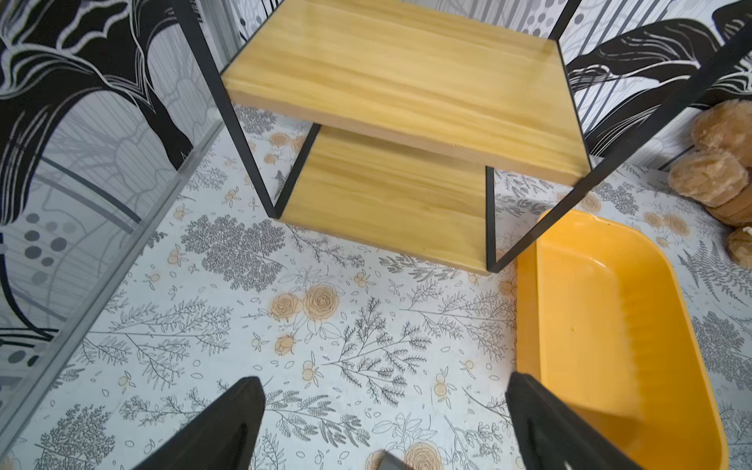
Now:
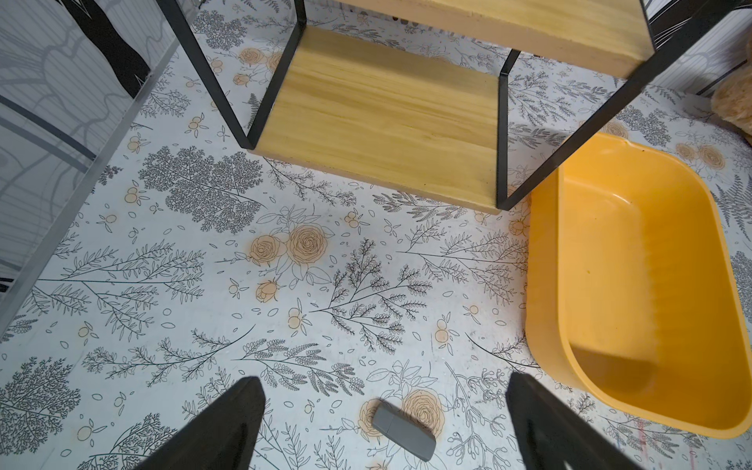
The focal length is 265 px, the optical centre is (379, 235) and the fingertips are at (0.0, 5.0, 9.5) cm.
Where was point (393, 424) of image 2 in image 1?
out of view
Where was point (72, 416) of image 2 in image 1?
[105, 462]
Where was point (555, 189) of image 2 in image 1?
[536, 256]
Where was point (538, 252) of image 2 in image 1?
[525, 312]
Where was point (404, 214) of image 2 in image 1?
[406, 274]
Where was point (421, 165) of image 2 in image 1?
[420, 232]
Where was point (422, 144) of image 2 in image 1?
[421, 214]
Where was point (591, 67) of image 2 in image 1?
[546, 178]
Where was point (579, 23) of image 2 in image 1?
[534, 149]
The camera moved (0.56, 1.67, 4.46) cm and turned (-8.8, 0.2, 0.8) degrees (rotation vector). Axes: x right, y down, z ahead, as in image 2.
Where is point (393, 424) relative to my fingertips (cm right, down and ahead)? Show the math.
Same point in image 1: out of view, so can't triangulate
Depth by eye ≈ 21.5 cm
Right of the camera ≈ 1.1 cm
Down from the camera ≈ 14.4 cm
From the fingertips = (right, down, depth) - fingertips = (1.1, 14.4, 21.5) - (0.0, 5.0, 9.5) = (1.1, 9.4, 12.0) cm
Would the fingertips close on that exact spot? no
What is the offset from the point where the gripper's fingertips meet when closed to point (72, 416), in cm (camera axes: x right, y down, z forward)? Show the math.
Same point in image 1: (105, 462)
Lens distortion: small
Without the rotation = (105, 462) rotated by (8.8, -0.2, -0.8) degrees = (135, 403)
Shift in x = 135 - 72 = 63 px
Pixels from centre = 135 - 379 = -244 px
Depth = (focal length × move right - pixels from centre × move ahead) / shift = (265 × 0.56 - (-244) × 4.46) / 63 = (148.4 - (-1088.24)) / 63 = 1236.64 / 63 = 19.6 cm
Right of the camera ≈ -22.8 cm
Down from the camera ≈ 12.5 cm
From the fingertips = (right, down, depth) - fingertips = (-22.8, 12.5, 19.6) - (0.0, 5.0, 9.5) = (-22.8, 7.5, 10.1) cm
Would the fingertips close on that exact spot? no
